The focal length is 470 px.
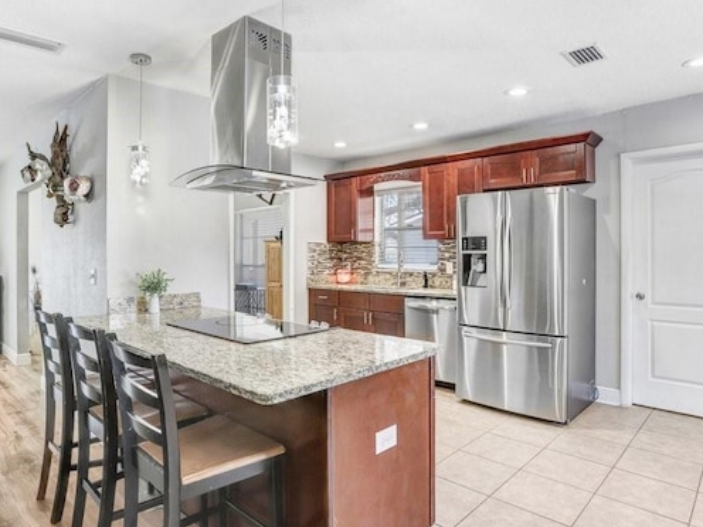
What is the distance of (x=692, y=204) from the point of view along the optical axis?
3687mm

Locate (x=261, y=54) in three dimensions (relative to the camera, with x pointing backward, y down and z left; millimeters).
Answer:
(-2474, -1122, 483)

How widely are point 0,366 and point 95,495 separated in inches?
186

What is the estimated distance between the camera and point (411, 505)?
75.7 inches

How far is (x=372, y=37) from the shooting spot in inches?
104

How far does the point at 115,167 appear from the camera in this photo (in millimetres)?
3167

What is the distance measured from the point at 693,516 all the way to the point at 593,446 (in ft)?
2.76

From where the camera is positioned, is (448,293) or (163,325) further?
(448,293)

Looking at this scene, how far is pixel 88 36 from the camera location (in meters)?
2.57

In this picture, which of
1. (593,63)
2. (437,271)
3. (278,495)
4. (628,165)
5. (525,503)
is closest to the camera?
(278,495)

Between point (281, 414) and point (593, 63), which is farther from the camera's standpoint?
point (593, 63)

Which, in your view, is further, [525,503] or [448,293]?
[448,293]

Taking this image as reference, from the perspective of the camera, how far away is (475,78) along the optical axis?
129 inches

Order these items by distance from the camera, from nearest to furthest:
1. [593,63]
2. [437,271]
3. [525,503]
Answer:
[525,503] < [593,63] < [437,271]

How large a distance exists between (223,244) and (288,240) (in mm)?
1612

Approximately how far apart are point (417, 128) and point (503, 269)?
1.66 metres

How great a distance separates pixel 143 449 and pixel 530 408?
9.89 feet

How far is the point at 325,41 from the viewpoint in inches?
106

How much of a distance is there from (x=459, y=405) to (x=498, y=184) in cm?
201

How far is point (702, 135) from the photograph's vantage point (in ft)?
11.7

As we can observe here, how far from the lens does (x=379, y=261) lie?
568 cm

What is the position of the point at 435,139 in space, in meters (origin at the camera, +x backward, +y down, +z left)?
(-4.97, -1.33, -0.90)

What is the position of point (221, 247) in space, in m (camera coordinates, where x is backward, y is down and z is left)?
(-3.75, -0.13, 1.04)
